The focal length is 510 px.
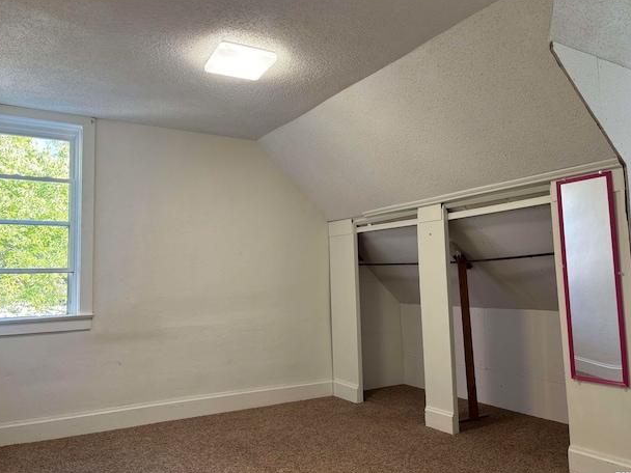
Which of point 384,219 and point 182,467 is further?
point 384,219

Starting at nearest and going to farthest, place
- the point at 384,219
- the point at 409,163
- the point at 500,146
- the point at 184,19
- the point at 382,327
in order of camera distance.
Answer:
the point at 184,19
the point at 500,146
the point at 409,163
the point at 384,219
the point at 382,327

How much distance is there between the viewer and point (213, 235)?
15.2ft

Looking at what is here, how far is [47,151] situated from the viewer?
4.10m

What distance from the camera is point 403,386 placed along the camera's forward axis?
5.36 metres

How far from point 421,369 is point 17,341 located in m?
3.69

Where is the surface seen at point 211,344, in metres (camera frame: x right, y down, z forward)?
(-0.93, 0.96, 4.52)

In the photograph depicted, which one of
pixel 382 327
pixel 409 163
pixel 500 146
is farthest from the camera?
pixel 382 327

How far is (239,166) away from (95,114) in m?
1.30

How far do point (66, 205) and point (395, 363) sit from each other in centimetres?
358

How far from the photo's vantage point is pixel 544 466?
3083 mm

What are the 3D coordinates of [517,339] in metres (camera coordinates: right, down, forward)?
(1.71, 0.87, 4.29)

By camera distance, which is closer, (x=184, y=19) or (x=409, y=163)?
(x=184, y=19)

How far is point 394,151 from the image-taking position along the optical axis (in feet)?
12.4

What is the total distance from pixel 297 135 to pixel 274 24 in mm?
1749

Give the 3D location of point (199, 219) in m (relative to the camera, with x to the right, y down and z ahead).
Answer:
(-1.04, -0.15, 4.58)

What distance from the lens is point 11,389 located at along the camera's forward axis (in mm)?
3732

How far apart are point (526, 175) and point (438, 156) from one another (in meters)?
0.61

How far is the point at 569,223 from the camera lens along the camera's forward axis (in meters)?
2.97

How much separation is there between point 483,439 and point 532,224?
5.12ft

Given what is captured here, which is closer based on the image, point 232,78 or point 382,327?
point 232,78

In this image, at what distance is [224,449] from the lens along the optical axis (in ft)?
11.6

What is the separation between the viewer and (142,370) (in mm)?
4207
